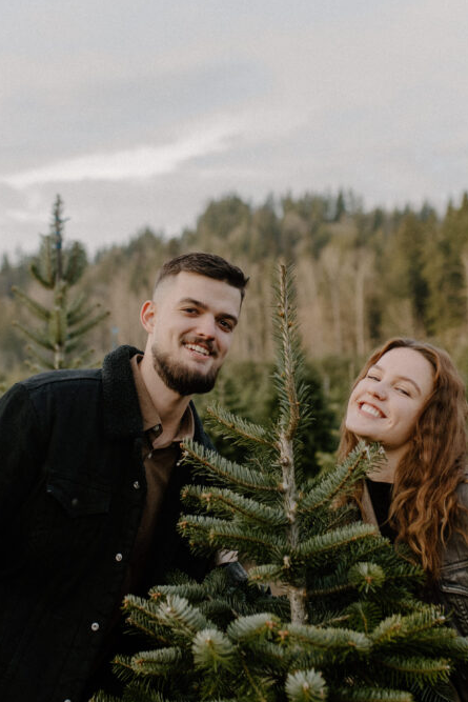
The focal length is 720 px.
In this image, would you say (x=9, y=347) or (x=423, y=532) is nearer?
(x=423, y=532)

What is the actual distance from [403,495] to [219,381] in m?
12.2

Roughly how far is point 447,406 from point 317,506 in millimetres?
884

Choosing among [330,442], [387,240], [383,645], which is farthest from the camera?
[387,240]

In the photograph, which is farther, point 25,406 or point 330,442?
point 330,442

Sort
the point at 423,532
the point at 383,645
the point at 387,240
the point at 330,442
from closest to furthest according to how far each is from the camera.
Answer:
the point at 383,645 < the point at 423,532 < the point at 330,442 < the point at 387,240

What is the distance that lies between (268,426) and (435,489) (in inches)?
25.3

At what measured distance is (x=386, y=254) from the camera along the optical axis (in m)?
57.1

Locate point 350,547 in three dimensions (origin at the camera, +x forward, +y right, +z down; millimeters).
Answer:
(2171, 351, 590)

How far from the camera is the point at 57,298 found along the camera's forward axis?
24.5 feet

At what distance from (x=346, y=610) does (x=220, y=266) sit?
50.5 inches

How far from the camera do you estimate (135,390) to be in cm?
266

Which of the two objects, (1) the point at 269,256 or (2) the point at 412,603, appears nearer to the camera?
(2) the point at 412,603

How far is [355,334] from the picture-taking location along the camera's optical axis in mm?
52017

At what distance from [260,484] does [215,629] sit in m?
0.52

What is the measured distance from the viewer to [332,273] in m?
56.1

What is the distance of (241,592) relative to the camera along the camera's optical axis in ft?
7.74

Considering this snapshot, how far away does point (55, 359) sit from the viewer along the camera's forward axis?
7.23m

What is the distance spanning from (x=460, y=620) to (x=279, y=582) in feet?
2.26

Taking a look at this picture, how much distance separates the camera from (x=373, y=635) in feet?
6.11

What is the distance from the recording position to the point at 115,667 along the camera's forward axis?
88.4 inches

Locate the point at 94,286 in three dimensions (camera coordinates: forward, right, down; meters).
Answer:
(79.27, -15.39, -7.09)

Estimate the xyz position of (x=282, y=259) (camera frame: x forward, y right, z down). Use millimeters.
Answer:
(2103, 142, -269)
